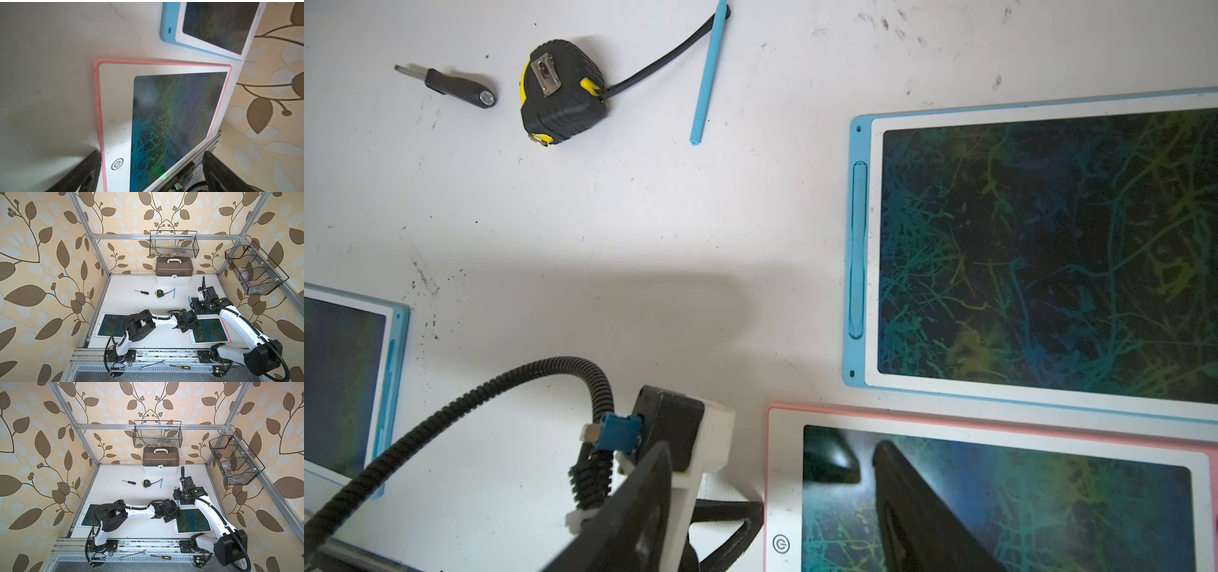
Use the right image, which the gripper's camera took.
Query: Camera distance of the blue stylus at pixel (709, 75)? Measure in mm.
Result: About 274 mm from the camera.
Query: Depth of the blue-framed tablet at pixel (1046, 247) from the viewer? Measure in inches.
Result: 8.4 in from the camera.
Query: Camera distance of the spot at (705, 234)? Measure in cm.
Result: 27.2 cm from the camera.
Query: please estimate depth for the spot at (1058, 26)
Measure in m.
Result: The depth is 0.223 m.
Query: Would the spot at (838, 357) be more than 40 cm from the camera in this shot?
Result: nope
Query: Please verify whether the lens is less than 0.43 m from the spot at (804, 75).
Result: yep
